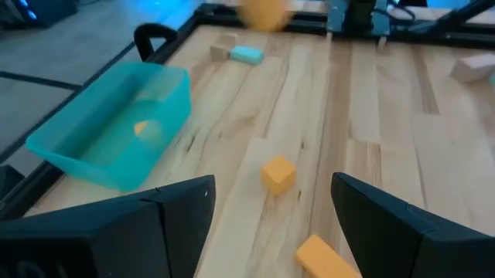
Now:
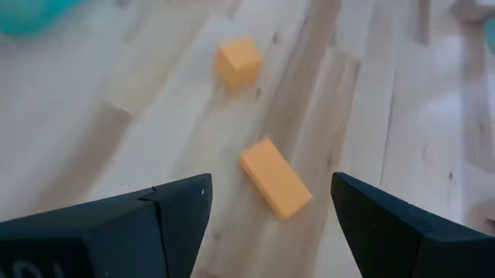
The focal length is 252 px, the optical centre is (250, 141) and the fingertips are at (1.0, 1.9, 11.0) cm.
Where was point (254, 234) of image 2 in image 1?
out of view
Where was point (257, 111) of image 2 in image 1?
[302, 209]
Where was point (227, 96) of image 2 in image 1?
[275, 201]
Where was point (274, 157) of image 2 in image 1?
[324, 250]
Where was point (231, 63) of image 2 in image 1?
[274, 180]
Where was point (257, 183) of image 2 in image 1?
[314, 276]
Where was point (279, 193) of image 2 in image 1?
out of view
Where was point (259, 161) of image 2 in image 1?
[312, 256]
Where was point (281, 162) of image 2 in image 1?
[332, 254]
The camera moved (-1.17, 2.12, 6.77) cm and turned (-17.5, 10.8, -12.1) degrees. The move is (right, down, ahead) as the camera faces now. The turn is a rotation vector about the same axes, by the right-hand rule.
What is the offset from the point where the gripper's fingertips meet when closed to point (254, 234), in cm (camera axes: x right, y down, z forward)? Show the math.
In image 1: out of view, so can't triangulate
Estimated depth ≈ 19.3 cm
Right of the camera = (x - centre x) · depth / focal length = (254 - 250) · 19.3 / 252 = 0.3 cm
Down from the camera = (y - centre y) · depth / focal length = (234 - 141) · 19.3 / 252 = 7.1 cm
From the fingertips = (right, down, depth) - fingertips = (0.3, 7.1, 19.3) - (1.0, 1.9, 11.0) = (-0.7, 5.2, 8.3) cm
Is that point where the fingertips would close? no
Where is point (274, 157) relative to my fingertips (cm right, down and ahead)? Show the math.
In image 1: (324, 250)
Lens distortion: small
Without the rotation = (324, 250) rotated by (17.5, -10.8, 12.1) degrees = (257, 172)
Disparity in x = 257 - 274 = -17 px
Pixels from centre = 257 - 250 = 7 px
Depth = (focal length · move right - pixels from centre · move ahead) / disparity = (252 · (-1.17) - 7 · 6.77) / (-17) = (-294.84 - 47.39) / (-17) = -342.23 / (-17) = 20.1 cm
Right of the camera = (x - centre x) · depth / focal length = (274 - 250) · 20.1 / 252 = 1.9 cm
Down from the camera = (y - centre y) · depth / focal length = (157 - 141) · 20.1 / 252 = 1.3 cm
From the fingertips = (right, down, depth) - fingertips = (1.9, 1.3, 20.1) - (1.0, 1.9, 11.0) = (0.9, -0.6, 9.1) cm
Is that point where the fingertips would close? no
